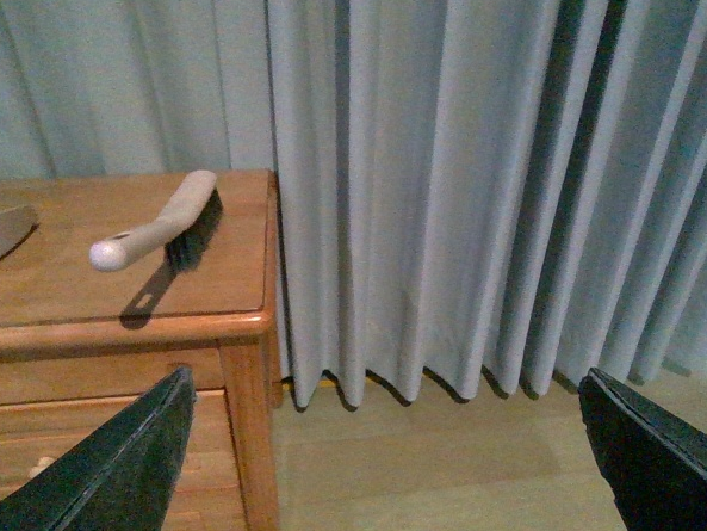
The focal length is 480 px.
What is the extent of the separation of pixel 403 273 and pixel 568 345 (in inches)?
17.02

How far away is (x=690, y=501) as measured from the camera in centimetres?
7.2

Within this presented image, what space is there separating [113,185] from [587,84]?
27.52 inches

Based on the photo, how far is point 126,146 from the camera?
0.706m

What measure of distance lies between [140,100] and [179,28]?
4.55 inches

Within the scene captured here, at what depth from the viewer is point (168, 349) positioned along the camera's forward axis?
0.429 m

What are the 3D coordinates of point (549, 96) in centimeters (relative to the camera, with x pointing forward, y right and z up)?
(75.6, 30.8, 26.6)

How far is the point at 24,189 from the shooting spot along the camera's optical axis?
65.6cm

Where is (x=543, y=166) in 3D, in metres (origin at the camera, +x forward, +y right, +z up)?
(0.792, 0.313, 0.163)

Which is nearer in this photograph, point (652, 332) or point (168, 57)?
point (168, 57)

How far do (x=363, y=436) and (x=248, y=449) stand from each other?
456 millimetres

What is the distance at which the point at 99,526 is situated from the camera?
0.069 metres

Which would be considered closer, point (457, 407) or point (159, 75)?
point (159, 75)

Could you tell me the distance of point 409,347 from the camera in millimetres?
930

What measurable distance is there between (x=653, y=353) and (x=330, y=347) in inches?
28.60

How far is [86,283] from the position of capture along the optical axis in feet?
1.430

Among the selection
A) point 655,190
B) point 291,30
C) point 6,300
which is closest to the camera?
point 6,300

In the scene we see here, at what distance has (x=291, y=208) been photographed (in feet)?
2.475

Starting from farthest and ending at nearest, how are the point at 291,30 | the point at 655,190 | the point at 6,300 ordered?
the point at 655,190 → the point at 291,30 → the point at 6,300

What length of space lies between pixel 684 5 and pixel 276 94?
0.600 meters

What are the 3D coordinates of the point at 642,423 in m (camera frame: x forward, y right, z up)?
(0.081, 0.050, -0.027)

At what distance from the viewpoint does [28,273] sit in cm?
45.0
